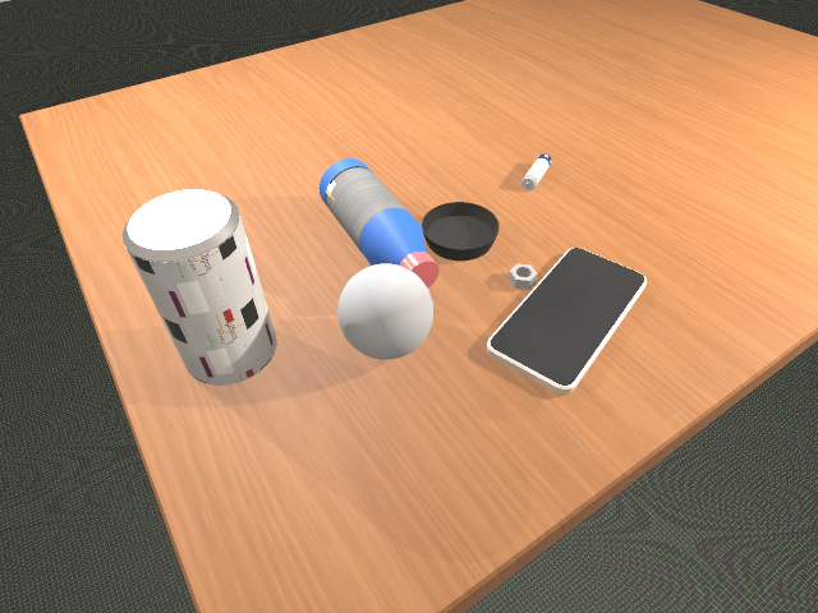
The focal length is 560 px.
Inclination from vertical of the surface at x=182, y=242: 88 deg
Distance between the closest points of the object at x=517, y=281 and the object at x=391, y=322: 8.4 cm
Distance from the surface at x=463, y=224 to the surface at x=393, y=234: 9.9 cm
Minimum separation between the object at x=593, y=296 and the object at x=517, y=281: 0.4 cm
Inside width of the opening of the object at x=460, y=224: 6.5 cm
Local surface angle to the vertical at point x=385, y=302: 57 deg
